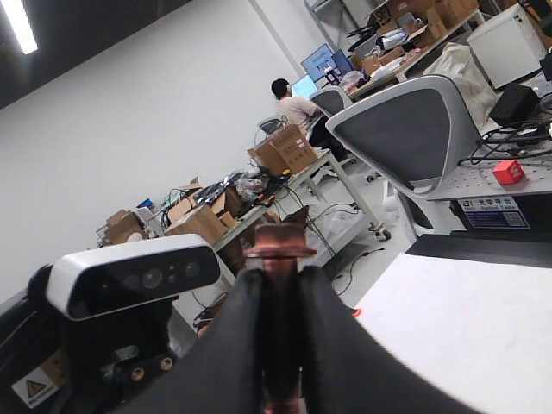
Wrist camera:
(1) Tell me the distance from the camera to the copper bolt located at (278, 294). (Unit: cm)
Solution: 10.4 cm
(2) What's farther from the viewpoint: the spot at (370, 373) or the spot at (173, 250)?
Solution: the spot at (173, 250)
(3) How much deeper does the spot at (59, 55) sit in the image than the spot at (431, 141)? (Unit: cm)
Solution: 290.1 cm
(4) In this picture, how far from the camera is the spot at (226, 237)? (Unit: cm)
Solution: 264.1 cm
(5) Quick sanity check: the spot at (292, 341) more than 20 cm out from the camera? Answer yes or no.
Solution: no
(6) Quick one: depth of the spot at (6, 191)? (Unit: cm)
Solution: 406.1 cm
